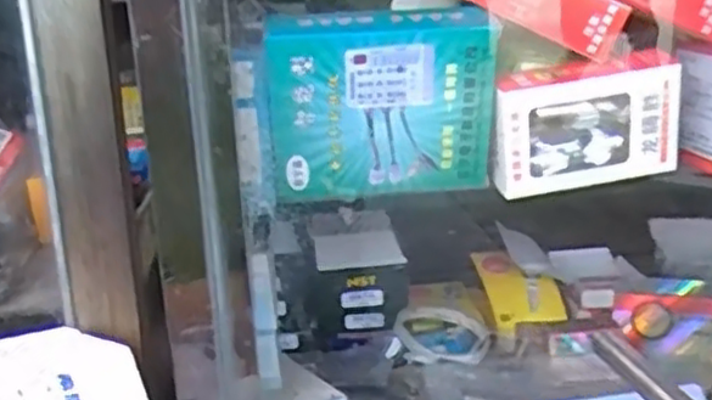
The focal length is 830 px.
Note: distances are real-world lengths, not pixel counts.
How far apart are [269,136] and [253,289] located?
0.102 metres

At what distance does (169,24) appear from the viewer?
0.464 metres

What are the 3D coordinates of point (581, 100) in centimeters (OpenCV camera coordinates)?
(13.8, -6.1, 50.8)

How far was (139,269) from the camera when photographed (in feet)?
1.612

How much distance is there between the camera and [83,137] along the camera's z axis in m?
0.463

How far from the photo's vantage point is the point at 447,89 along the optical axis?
0.498 metres

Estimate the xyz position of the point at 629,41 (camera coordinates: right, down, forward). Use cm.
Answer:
(17.9, -10.4, 54.4)

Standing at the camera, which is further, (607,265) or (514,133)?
(607,265)

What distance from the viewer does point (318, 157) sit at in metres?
0.517

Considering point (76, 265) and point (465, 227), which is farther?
point (465, 227)

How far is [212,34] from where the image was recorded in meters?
0.475

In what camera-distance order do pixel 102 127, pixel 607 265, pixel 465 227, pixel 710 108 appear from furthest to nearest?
1. pixel 465 227
2. pixel 607 265
3. pixel 710 108
4. pixel 102 127

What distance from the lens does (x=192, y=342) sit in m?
0.515

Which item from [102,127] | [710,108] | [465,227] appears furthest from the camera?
[465,227]

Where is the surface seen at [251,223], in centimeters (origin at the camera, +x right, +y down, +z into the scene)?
(-6.4, 1.4, 50.4)

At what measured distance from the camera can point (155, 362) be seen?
0.510 meters

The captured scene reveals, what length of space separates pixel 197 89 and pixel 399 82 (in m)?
0.119

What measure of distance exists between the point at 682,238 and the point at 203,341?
0.714 m

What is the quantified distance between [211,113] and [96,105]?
64mm

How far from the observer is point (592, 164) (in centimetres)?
52.6

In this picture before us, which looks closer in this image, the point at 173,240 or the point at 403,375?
the point at 173,240

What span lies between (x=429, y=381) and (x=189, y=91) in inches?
15.65

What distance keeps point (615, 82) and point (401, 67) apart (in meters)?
0.131
